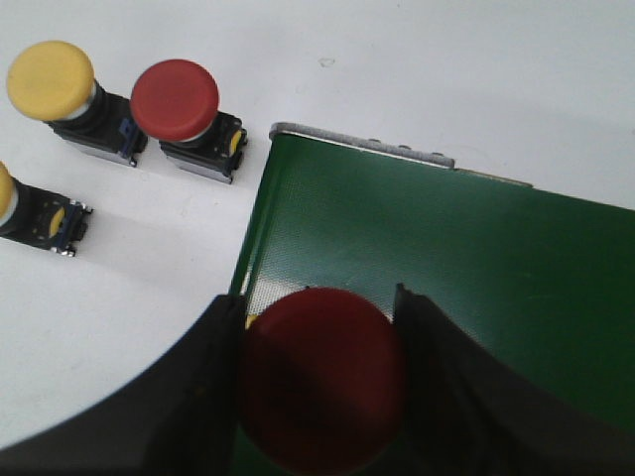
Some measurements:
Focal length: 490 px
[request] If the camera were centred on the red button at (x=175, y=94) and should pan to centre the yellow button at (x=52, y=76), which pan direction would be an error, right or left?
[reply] right
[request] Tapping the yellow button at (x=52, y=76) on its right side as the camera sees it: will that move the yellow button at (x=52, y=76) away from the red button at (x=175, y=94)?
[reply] yes
